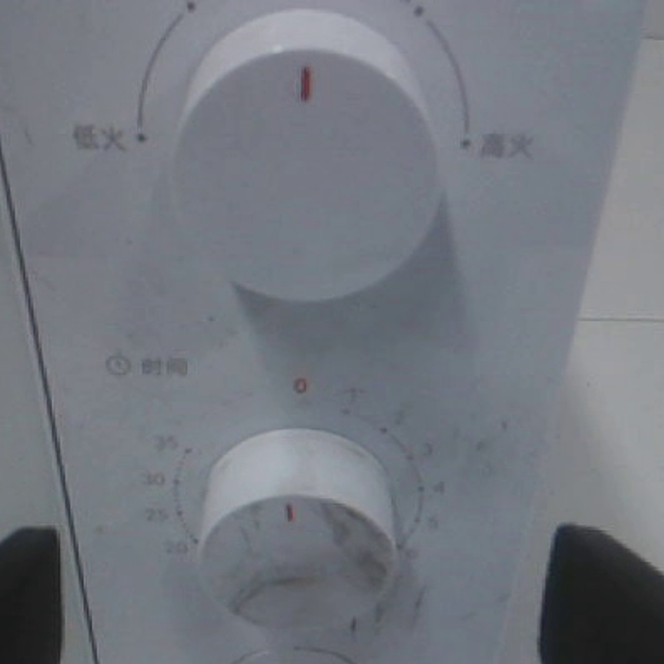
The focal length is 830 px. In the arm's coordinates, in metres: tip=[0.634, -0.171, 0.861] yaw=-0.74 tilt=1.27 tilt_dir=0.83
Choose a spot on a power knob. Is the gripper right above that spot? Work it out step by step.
Power knob: at (306, 151)
Going straight down, the gripper lands: below the picture
Gap right in the picture ≈ -0.003 m
Gap up in the picture ≈ 0.028 m
Picture right, in the arm's axes = (cos(yaw), sin(yaw)) = (cos(-0.74), sin(-0.74)) = (0.738, -0.674)
Picture up, in the arm's axes = (-sin(yaw), cos(yaw)) = (0.674, 0.738)
Move = gap right × picture right + gap up × picture up = -0.003 × (0.738, -0.674) + 0.028 × (0.674, 0.738) = (0.017, 0.023) m
New position = tip + move = (0.634, -0.171) + (0.017, 0.023) = (0.651, -0.148) m
Distance to move = √(0.017² + 0.023²) = 0.029 m
Lined up (within 0.02 m)? 0.029 ≥ 0.02, so no
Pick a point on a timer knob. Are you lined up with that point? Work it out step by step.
Timer knob: at (303, 527)
Going straight down, the gripper lands: below the picture
Gap right in the picture ≈ 0.000 m
Gap up in the picture ≈ 0.023 m
Picture right, in the arm's axes = (cos(yaw), sin(yaw)) = (cos(-0.74), sin(-0.74)) = (0.738, -0.674)
Picture up, in the arm's axes = (-sin(yaw), cos(yaw)) = (0.674, 0.738)
Move = gap right × picture right + gap up × picture up = 0.000 × (0.738, -0.674) + 0.023 × (0.674, 0.738) = (0.016, 0.017) m
New position = tip + move = (0.634, -0.171) + (0.016, 0.017) = (0.650, -0.154) m
Distance to move = √(0.016² + 0.017²) = 0.023 m
Lined up (within 0.02 m)? 0.023 ≥ 0.02, so no
